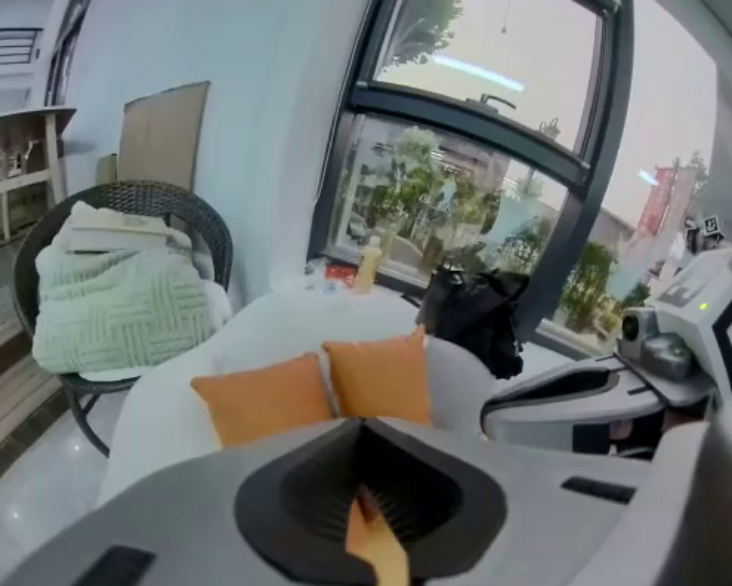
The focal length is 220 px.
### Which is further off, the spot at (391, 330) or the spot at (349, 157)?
the spot at (349, 157)

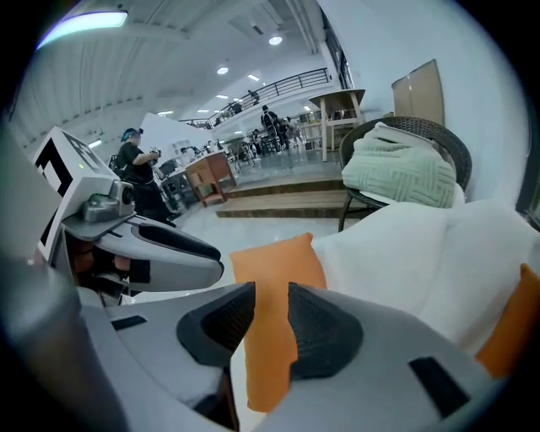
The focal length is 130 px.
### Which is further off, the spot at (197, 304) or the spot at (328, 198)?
the spot at (328, 198)

